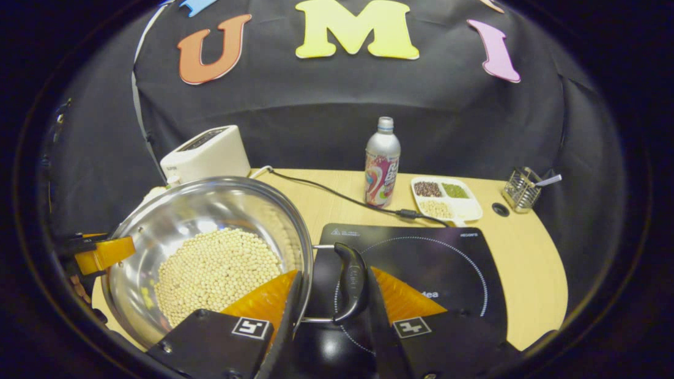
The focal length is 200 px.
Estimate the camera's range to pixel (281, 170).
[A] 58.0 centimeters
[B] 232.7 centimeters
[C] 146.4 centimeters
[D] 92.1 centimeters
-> [A] 58.0 centimeters
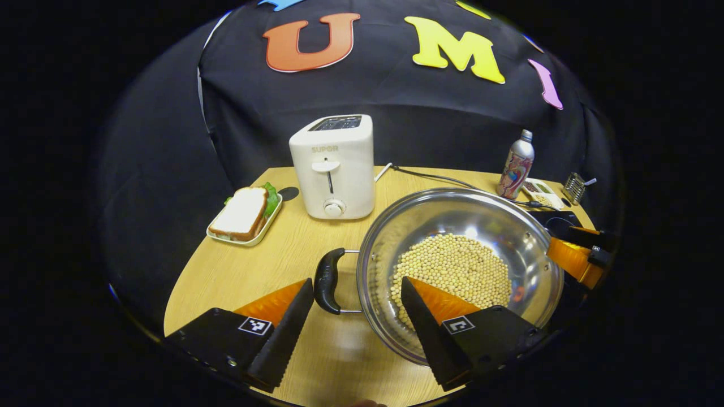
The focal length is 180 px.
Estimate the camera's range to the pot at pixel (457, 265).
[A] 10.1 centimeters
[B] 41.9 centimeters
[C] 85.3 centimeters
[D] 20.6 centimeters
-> [D] 20.6 centimeters
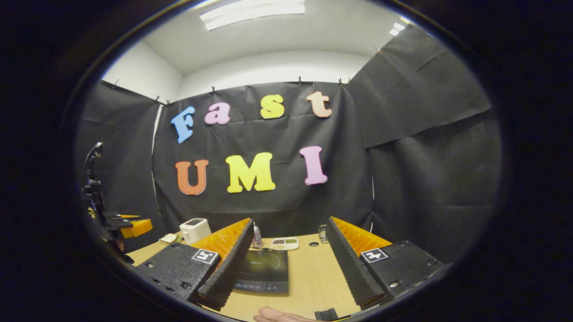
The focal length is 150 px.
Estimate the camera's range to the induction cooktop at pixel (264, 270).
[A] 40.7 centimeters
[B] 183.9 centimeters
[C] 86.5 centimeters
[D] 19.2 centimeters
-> [A] 40.7 centimeters
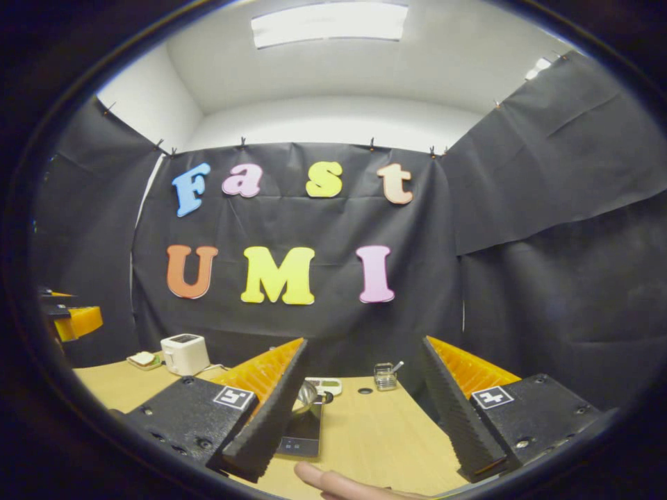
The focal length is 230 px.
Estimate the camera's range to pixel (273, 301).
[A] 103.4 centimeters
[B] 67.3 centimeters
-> [A] 103.4 centimeters
